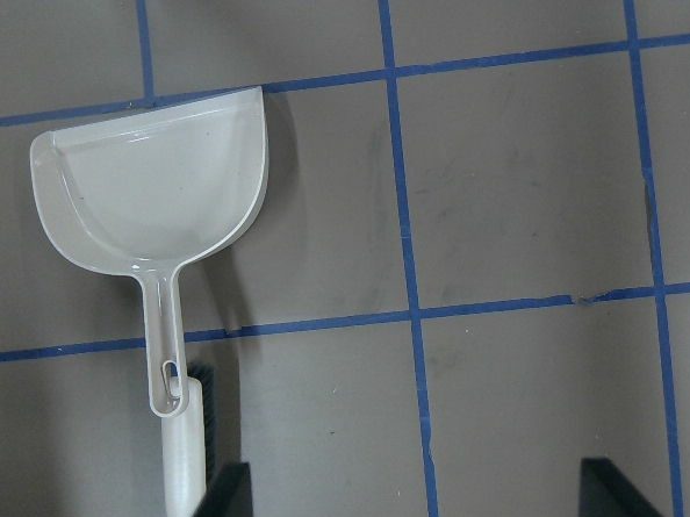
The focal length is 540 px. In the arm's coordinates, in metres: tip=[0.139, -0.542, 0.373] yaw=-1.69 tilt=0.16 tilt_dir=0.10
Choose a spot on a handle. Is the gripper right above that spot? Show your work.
Handle: at (160, 301)
Where the gripper would land: (404, 358)
Gap right in the image ≈ -0.211 m
Gap up in the image ≈ 0.059 m
Image right, in the arm's axes = (cos(yaw), sin(yaw)) = (cos(-1.69), sin(-1.69)) = (-0.119, -0.993)
Image up, in the arm's axes = (-sin(yaw), cos(yaw)) = (0.993, -0.119)
Move = gap right × image right + gap up × image up = -0.211 × (-0.119, -0.993) + 0.059 × (0.993, -0.119) = (0.084, 0.203) m
New position = tip + move = (0.139, -0.542) + (0.084, 0.203) = (0.223, -0.339) m
Distance to move = √(0.084² + 0.203²) = 0.220 m
Lined up (within 0.02 m)? 0.220 ≥ 0.02, so no
